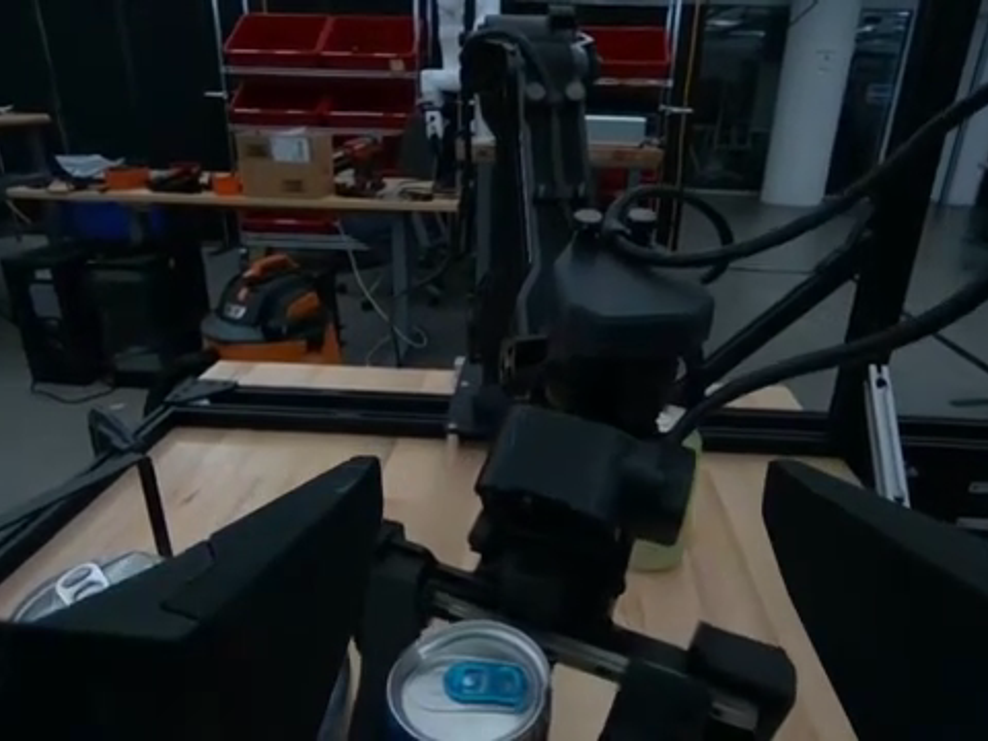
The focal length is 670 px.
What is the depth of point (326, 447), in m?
0.710
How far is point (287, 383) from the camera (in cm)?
83.2
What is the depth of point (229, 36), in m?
4.390
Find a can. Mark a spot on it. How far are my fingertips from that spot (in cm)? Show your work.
Where the fingertips would meet: pixel (580, 493), depth ≈ 11.0 cm
Can: pixel (470, 676), depth ≈ 21.3 cm
Ahead = object depth − fingertip depth = 21.3 − 11.0 = 10.3 cm
Right of the fingertips ≈ -2.6 cm
Down from the fingertips ≈ 7.7 cm
Distance = √(ahead² + right² + down²) = √(10.3² + (-2.6)² + 7.7²) = 13.1 cm
